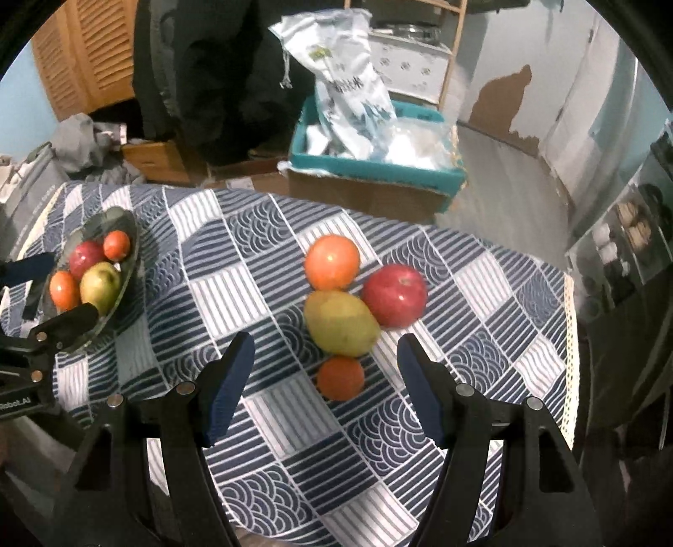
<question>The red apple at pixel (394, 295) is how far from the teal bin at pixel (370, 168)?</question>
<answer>about 29.4 cm</answer>
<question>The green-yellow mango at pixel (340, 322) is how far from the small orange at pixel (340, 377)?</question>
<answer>about 5.2 cm</answer>
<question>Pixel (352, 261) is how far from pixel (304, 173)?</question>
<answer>about 27.4 cm</answer>
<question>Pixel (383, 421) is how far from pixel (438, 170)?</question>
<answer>about 44.6 cm</answer>
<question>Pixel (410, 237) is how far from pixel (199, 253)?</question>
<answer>about 26.7 cm</answer>
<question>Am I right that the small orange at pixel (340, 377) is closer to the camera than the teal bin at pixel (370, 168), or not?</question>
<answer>yes</answer>
